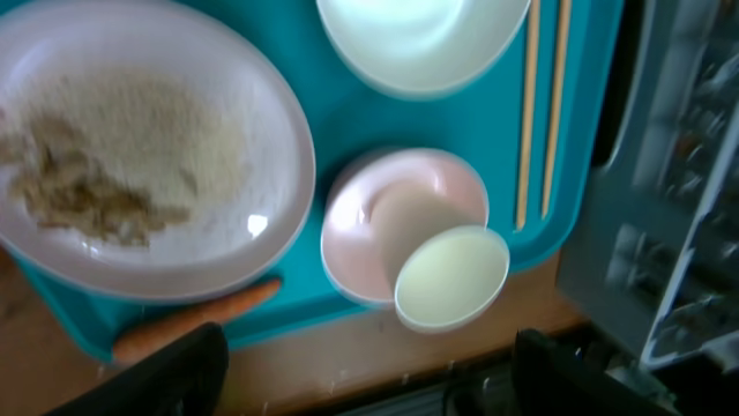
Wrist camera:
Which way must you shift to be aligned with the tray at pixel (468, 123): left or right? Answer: Confirmed: right.
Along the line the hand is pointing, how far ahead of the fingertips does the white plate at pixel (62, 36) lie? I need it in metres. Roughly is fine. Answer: About 0.13 metres.
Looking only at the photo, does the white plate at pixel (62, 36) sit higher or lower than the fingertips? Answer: The white plate at pixel (62, 36) is higher in the photo.
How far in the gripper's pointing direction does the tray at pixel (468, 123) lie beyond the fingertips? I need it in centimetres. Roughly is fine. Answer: About 21 centimetres, forward only.
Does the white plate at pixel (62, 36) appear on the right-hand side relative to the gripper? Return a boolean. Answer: false
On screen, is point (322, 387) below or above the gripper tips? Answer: In the image, point (322, 387) is below the gripper tips.
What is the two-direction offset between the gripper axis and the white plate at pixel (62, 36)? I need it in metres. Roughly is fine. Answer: Move 0.15 metres to the left and 0.07 metres up.
